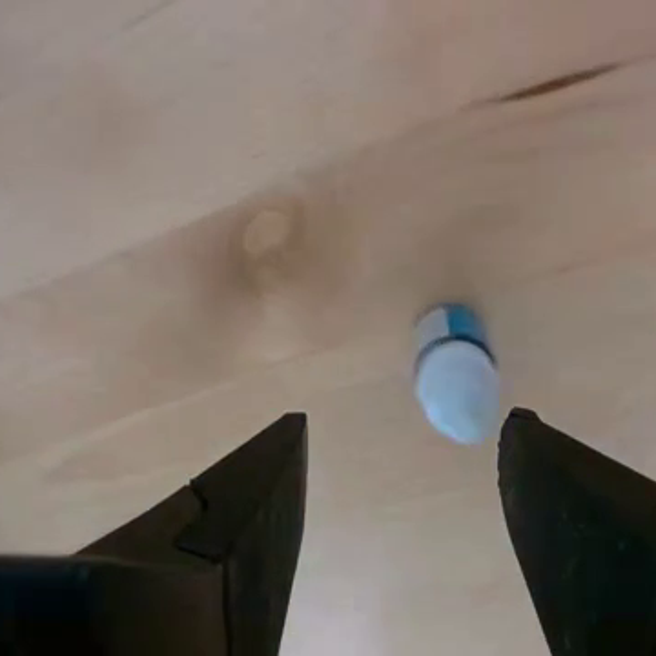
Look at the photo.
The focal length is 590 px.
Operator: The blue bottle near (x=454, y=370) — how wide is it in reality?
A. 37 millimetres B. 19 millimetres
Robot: B
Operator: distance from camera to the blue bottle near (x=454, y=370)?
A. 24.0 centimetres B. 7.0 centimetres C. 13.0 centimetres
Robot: C
